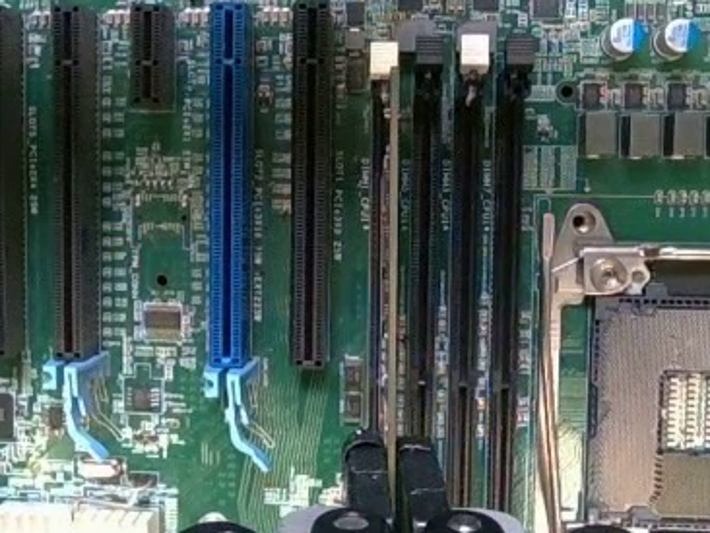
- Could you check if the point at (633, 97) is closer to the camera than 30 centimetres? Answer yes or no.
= Yes.
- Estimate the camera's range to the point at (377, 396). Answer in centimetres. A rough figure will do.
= 20
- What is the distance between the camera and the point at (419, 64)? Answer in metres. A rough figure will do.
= 0.17
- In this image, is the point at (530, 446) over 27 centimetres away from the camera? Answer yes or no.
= No.
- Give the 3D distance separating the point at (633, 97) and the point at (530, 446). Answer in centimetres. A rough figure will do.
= 9
